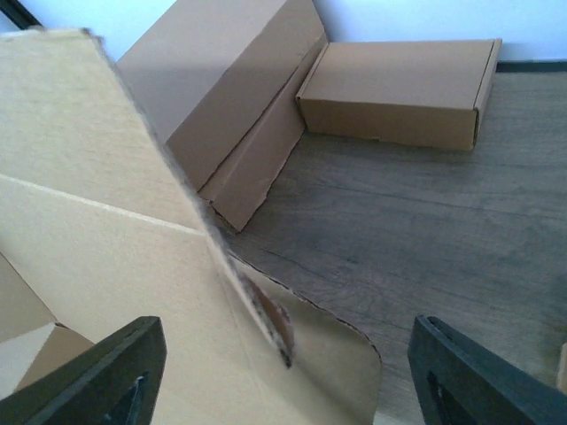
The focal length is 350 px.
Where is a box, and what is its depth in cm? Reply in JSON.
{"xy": [418, 93], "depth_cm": 32.5}
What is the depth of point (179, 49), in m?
0.38
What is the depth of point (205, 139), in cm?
32.8
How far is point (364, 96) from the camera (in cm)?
34.7
